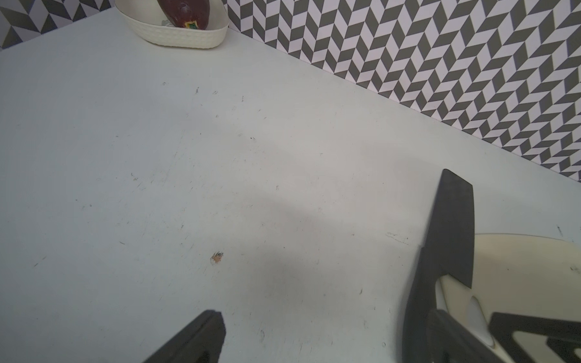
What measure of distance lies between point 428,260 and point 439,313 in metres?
0.21

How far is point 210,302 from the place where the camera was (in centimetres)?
18.8

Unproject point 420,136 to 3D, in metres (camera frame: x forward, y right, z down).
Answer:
(0.412, 0.255, -0.082)

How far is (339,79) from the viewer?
452 millimetres

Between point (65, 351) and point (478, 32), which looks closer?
point (65, 351)

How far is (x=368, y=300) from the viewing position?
21.8cm

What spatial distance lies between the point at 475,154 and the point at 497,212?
0.432 ft

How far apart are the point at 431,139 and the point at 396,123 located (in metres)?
0.08

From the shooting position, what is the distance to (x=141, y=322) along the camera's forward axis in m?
0.17

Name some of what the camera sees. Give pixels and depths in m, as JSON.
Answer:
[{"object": "knife", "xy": [450, 236], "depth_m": 0.285}, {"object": "cream bowl", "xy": [185, 38], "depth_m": 0.354}]

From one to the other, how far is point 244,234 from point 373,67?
1.283ft

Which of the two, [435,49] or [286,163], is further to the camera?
[435,49]

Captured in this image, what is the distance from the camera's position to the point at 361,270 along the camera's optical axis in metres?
0.23

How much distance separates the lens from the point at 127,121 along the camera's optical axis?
0.27 m

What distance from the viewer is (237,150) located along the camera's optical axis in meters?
0.28

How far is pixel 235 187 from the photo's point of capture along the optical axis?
25.1 centimetres

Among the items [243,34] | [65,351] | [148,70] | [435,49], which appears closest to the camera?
[65,351]

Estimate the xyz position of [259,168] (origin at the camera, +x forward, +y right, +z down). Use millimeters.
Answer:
(274, -37, -15)
